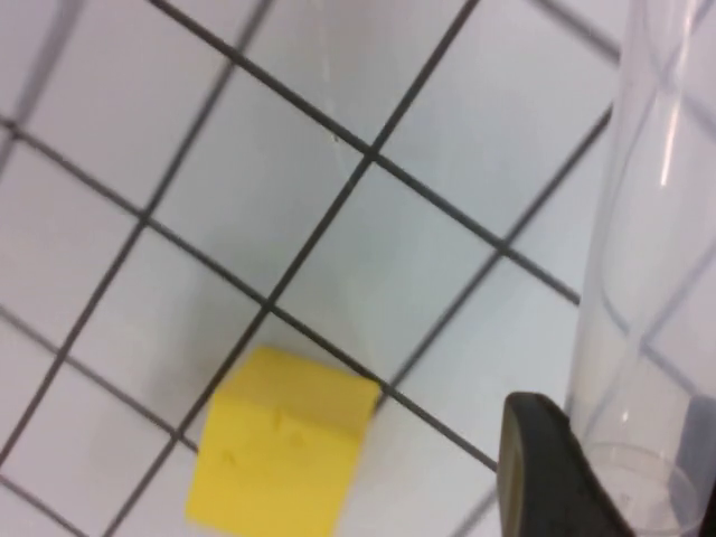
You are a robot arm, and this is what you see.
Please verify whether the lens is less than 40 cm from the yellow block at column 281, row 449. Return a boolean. true
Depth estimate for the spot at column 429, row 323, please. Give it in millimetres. 185 mm
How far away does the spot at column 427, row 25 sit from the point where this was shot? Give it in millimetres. 170 mm
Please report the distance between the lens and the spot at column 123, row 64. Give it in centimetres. 18.5 cm
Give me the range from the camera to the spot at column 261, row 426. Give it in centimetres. 16.0 cm
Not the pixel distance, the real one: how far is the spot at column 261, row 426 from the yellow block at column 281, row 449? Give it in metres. 0.007 m
